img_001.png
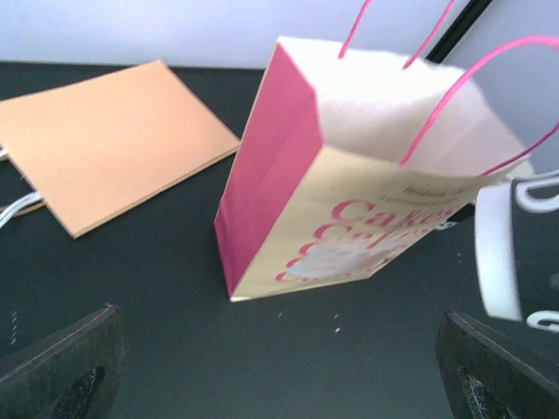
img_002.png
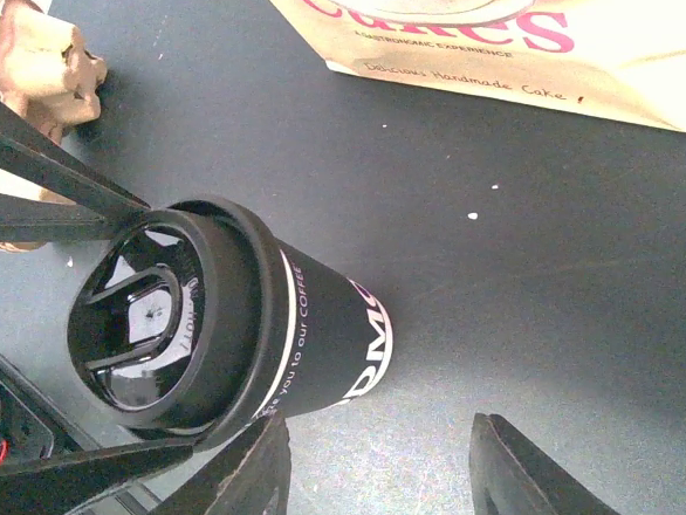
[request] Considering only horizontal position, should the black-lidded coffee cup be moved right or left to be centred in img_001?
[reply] left
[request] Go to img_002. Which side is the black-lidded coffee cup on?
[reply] left
